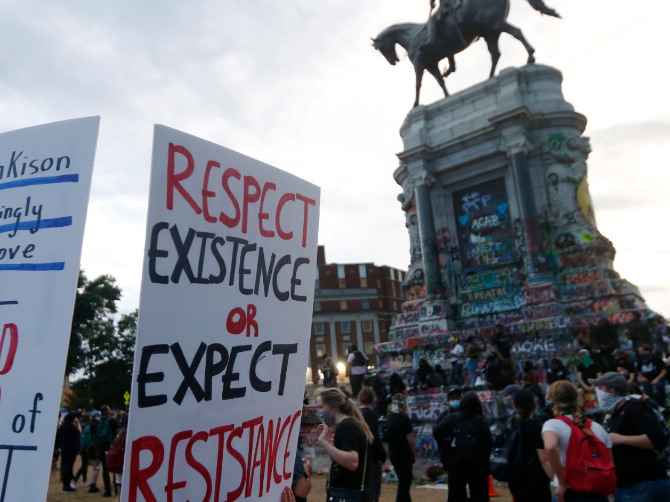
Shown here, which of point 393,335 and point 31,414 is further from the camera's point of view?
point 393,335

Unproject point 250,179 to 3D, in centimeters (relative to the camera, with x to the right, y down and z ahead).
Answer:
(-45, -38, 309)

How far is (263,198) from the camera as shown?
3.15 meters

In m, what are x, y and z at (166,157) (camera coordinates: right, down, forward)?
(-0.75, -0.42, 2.57)

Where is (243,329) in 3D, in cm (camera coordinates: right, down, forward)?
(-45, 39, 289)

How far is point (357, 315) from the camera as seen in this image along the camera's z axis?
7456cm

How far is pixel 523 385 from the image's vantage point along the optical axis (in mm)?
14962

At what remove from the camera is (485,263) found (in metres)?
21.2

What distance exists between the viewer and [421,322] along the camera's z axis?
824 inches

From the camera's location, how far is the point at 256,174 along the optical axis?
3.13 m

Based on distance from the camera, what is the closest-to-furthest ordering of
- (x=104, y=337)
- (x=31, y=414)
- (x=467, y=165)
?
(x=31, y=414) → (x=467, y=165) → (x=104, y=337)

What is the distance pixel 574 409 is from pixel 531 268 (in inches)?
600

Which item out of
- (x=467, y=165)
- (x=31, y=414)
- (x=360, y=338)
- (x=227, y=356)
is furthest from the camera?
(x=360, y=338)

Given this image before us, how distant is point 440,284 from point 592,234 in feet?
16.7

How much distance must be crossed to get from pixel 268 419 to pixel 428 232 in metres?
19.7

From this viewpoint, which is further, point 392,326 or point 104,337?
point 104,337

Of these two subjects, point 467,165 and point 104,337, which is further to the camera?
point 104,337

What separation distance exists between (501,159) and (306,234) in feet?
62.2

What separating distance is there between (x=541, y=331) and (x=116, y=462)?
13.7 meters

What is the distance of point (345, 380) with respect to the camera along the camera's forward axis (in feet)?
96.9

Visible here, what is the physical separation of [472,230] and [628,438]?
1719cm

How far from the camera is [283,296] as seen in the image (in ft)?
10.5

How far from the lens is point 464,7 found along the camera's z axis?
2207cm
